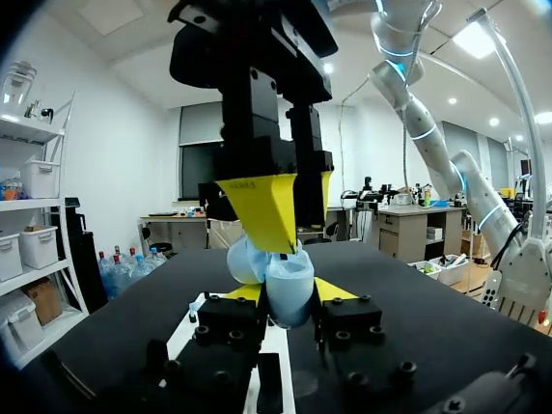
(1) Give the depth of the case at pixel (279, 274) relative to the camera.
Solution: Estimated at 0.10 meters.
(2) Find the distance between the case at pixel (279, 274) and the surface at (387, 170).
Solution: About 3.32 meters, straight-line.
(3) Kindly provide the distance between the surface at (296, 295) and the surface at (254, 107).
Solution: approx 0.09 meters
